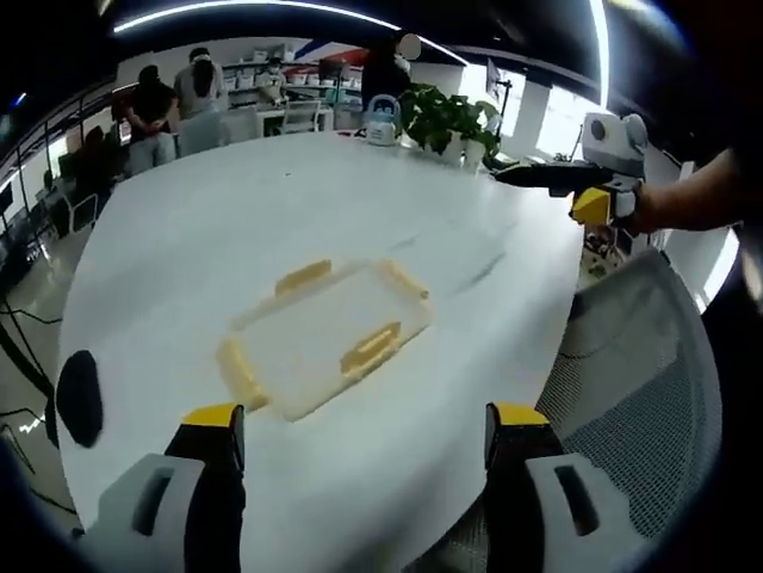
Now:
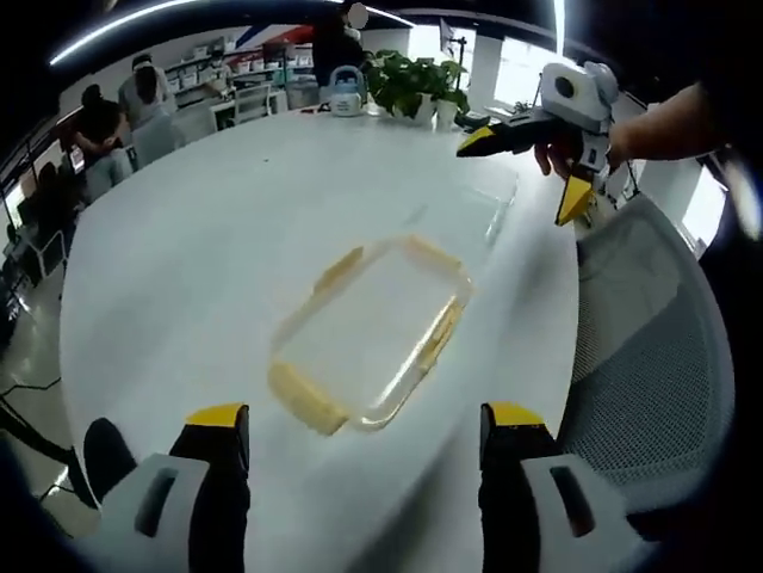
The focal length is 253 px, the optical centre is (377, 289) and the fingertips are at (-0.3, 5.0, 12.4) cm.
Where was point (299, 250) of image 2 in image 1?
[284, 256]
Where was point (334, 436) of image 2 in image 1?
[253, 413]
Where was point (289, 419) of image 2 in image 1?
[221, 388]
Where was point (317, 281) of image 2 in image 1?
[278, 282]
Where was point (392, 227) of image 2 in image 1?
[377, 250]
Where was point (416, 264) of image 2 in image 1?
[383, 287]
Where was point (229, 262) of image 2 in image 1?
[224, 255]
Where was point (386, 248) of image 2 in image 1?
[360, 268]
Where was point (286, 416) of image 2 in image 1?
[220, 382]
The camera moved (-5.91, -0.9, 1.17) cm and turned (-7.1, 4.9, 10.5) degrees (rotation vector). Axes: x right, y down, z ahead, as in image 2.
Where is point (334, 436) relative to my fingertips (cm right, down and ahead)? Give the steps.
Match in image 1: (253, 413)
Lens distortion: too large to triangulate
Depth ≈ 14.4 cm
Right of the camera ≈ -2.8 cm
Down from the camera ≈ 9.6 cm
From the fingertips = (right, down, depth) - fingertips = (-2.8, 9.6, 14.4) - (-0.3, 5.0, 12.4) = (-2.5, 4.6, 2.0) cm
Between the fingers? no
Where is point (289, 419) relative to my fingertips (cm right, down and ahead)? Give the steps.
Match in image 1: (221, 388)
Lens distortion: too large to triangulate
Depth ≈ 14.9 cm
Right of the camera ≈ -6.0 cm
Down from the camera ≈ 8.9 cm
From the fingertips = (right, down, depth) - fingertips = (-6.0, 8.9, 14.9) - (-0.3, 5.0, 12.4) = (-5.7, 3.9, 2.5) cm
Between the fingers? no
